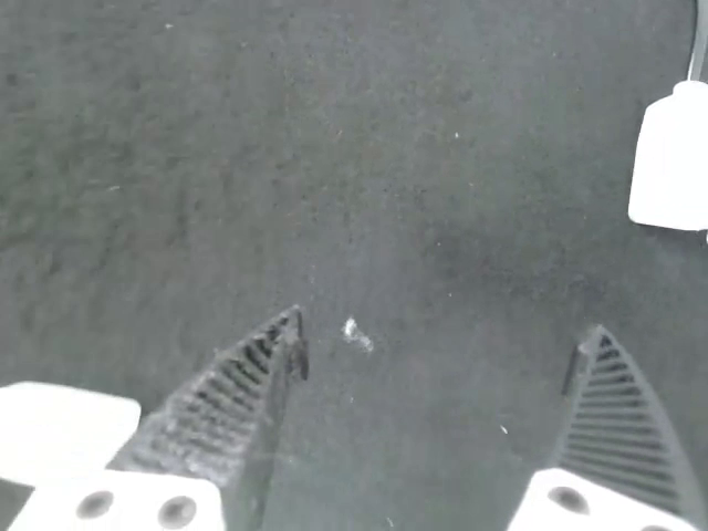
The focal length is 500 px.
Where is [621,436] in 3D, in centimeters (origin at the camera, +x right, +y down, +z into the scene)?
(4.6, 3.0, 8.5)

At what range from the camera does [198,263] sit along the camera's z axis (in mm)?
198

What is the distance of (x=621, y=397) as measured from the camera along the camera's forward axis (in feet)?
0.30

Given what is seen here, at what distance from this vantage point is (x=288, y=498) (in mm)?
195

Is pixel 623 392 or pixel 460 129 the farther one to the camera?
pixel 460 129

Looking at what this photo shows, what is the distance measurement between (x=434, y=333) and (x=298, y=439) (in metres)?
0.07

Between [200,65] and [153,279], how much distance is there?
0.09m

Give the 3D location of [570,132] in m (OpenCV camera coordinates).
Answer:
(0.091, -0.051, 0.206)

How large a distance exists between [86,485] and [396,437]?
14.0cm

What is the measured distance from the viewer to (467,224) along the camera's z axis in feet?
0.66

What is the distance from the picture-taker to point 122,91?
201mm

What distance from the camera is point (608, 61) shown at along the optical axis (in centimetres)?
20.8

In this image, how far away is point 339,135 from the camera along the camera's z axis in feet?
0.67

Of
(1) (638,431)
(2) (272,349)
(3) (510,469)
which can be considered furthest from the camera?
(3) (510,469)

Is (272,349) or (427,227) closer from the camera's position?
(272,349)

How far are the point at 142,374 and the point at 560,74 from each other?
0.676 feet

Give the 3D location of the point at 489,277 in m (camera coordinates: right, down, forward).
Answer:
(0.057, 0.008, 0.201)

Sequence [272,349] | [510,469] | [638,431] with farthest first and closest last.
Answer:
1. [510,469]
2. [272,349]
3. [638,431]

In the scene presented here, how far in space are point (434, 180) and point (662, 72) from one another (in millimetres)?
106

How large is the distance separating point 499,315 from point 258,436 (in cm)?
13.4

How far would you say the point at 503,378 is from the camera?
0.20m

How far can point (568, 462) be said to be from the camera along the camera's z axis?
8.2 centimetres

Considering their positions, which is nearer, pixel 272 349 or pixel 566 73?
pixel 272 349
